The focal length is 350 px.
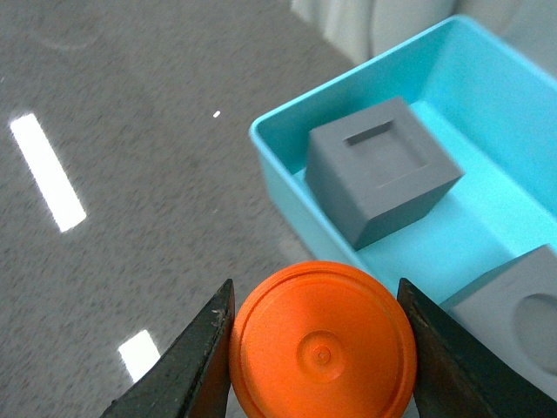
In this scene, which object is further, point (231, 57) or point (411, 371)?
point (231, 57)

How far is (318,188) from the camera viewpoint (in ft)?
1.041

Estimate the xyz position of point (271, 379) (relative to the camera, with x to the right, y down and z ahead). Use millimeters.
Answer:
(-2, 39, 80)

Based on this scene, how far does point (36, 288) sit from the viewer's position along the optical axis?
30.9cm

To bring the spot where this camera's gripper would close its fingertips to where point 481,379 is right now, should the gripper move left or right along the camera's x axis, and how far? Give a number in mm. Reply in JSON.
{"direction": "right", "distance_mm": 29}

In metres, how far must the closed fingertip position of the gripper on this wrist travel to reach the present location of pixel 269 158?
0.161

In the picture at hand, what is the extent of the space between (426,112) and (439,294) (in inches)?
8.37

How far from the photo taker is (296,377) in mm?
80

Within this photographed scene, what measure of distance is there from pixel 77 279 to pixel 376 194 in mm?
272

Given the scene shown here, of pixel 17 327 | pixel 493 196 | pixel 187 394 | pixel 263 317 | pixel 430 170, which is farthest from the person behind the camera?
pixel 493 196

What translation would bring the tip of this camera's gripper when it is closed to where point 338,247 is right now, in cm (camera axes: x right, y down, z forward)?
(3.1, 0.0, 12.5)

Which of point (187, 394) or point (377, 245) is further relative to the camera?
point (377, 245)

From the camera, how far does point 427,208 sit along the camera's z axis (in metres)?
0.309

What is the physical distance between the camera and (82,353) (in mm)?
286

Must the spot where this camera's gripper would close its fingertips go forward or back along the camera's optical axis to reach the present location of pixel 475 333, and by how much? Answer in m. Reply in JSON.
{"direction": "forward", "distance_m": 0.115}

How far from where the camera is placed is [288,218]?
0.323 meters

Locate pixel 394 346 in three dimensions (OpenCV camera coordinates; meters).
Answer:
(0.027, 0.031, 0.081)

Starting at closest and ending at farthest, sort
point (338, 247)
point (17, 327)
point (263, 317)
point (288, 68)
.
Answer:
point (263, 317) < point (338, 247) < point (17, 327) < point (288, 68)

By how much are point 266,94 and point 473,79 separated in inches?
8.63

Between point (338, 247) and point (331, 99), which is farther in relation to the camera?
point (331, 99)

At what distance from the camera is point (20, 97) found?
0.409 meters

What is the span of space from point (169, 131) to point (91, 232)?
13.6 cm

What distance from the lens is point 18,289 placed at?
1.012 feet

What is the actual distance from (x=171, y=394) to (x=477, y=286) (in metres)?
0.245

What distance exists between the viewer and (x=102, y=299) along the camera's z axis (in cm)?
30.5

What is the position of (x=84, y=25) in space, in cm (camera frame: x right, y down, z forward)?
(-26.6, -25.6, 46.8)

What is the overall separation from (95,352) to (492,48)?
0.434m
